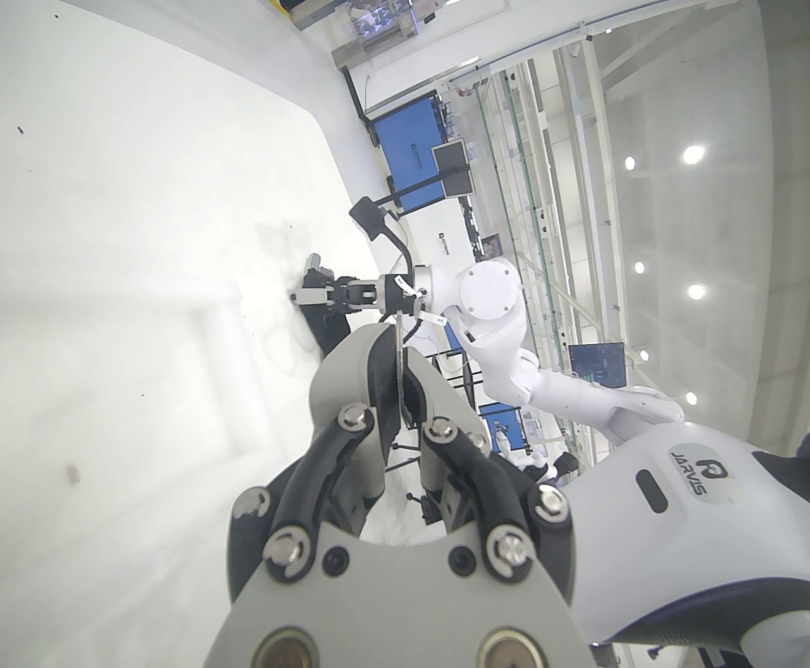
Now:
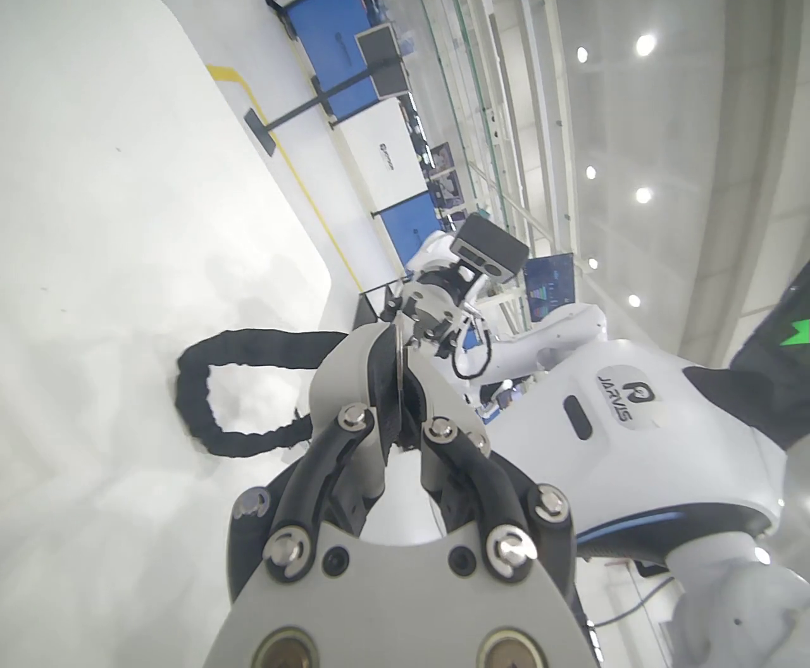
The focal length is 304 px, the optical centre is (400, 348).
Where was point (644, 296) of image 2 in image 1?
[702, 395]
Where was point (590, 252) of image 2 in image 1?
[640, 343]
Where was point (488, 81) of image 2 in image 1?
[540, 185]
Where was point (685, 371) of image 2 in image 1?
[754, 454]
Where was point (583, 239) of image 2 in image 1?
[632, 330]
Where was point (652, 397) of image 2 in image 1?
[725, 474]
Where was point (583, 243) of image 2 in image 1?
[632, 334]
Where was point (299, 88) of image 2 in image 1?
[375, 184]
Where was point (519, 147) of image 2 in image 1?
[566, 241]
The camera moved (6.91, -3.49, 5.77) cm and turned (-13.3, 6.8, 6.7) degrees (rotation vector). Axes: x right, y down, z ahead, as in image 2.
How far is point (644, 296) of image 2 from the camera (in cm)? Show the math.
In image 1: (702, 395)
Lens distortion: too large to triangulate
Depth ≈ 464.3 cm
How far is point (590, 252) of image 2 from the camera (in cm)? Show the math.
In image 1: (640, 343)
Lens distortion: too large to triangulate
Depth ≈ 522.5 cm
